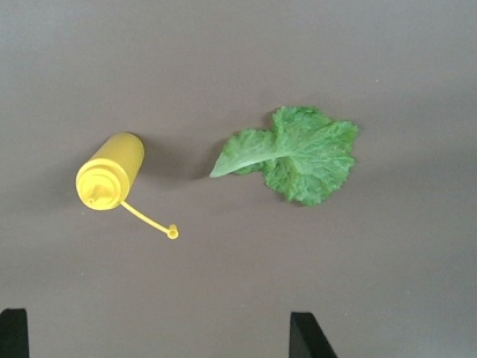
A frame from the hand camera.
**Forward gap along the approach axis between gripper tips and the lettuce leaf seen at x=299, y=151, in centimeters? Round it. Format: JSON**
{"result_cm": 35}

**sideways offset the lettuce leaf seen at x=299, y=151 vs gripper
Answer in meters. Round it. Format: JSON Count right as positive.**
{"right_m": 0.14}

